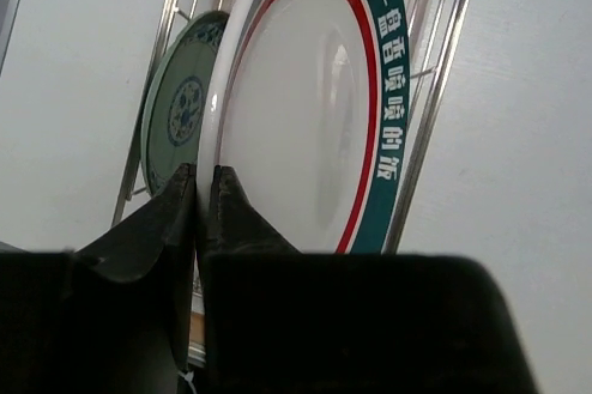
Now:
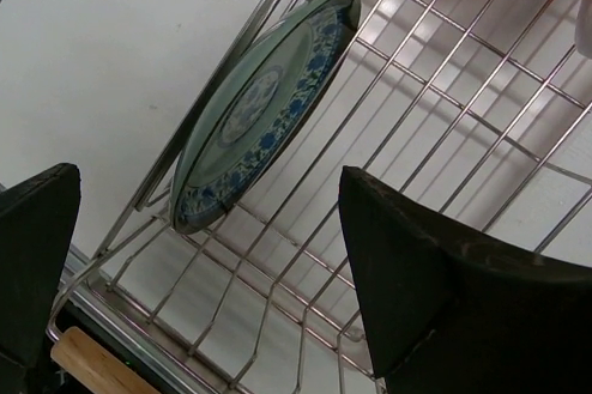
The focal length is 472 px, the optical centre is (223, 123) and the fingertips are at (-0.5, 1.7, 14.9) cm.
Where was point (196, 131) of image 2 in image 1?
[144, 141]
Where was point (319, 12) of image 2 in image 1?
[198, 29]
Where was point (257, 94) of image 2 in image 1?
[186, 100]
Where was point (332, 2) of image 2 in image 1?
[206, 21]
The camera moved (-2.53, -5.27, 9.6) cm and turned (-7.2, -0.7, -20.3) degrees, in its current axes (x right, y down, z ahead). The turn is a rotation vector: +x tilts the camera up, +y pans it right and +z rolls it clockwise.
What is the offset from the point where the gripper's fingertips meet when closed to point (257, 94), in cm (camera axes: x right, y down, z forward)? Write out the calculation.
In image 1: (186, 100)
Lens distortion: small
With the camera's turn undone = (186, 100) rotated by (7.2, 0.7, 20.3) degrees = (212, 30)
Shift in y = 30 − 94 = -64 px
Pixels from centre = 30 − 123 = -93 px
Depth = (focal length × move down − pixels from centre × move ahead) ÷ shift = (472 × (-5.27) − (-93) × 9.6) ÷ (-64) = (-2487.44 − (-892.8)) ÷ (-64) = -1594.64 ÷ (-64) = 24.9 cm
Right of the camera = (x − centre x) × depth ÷ focal length = (257 − 223) × 24.9 ÷ 472 = 1.8 cm
Down from the camera = (y − centre y) × depth ÷ focal length = (94 − 123) × 24.9 ÷ 472 = -1.5 cm
Offset = (right, down, depth) − fingertips = (1.8, -1.5, 24.9) − (-0.5, 1.7, 14.9) = (2.3, -3.2, 10.0) cm
If I closed now, would that point be between the fingertips? no
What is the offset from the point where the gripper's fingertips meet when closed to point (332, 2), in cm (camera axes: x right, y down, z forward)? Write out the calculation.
In image 1: (206, 21)
Lens distortion: small
With the camera's turn undone = (206, 21) rotated by (7.2, 0.7, 20.3) degrees = (260, -40)
Shift in x = 260 − 332 = -72 px
Pixels from centre = 260 − 223 = 37 px
Depth = (focal length × move right − pixels from centre × move ahead) ÷ shift = (472 × (-2.53) − 37 × 9.6) ÷ (-72) = (-1194.16 − 355.2) ÷ (-72) = -1549.36 ÷ (-72) = 21.5 cm
Right of the camera = (x − centre x) × depth ÷ focal length = (332 − 223) × 21.5 ÷ 472 = 5.0 cm
Down from the camera = (y − centre y) × depth ÷ focal length = (2 − 123) × 21.5 ÷ 472 = -5.5 cm
Offset = (right, down, depth) − fingertips = (5.0, -5.5, 21.5) − (-0.5, 1.7, 14.9) = (5.5, -7.2, 6.6) cm
If I closed now, would that point be between the fingertips? no
